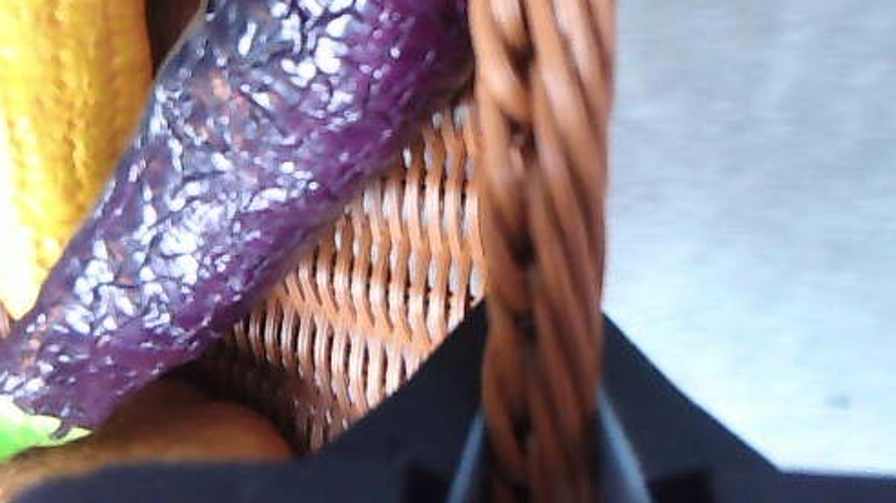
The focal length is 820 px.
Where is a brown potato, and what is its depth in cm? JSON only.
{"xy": [168, 429], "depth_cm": 20.2}
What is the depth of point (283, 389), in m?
0.203
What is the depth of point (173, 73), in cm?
14.7
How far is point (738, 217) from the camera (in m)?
0.282
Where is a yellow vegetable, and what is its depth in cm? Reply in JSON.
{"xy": [40, 10], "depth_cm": 18.3}
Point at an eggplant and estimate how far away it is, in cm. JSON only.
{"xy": [277, 119], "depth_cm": 13.9}
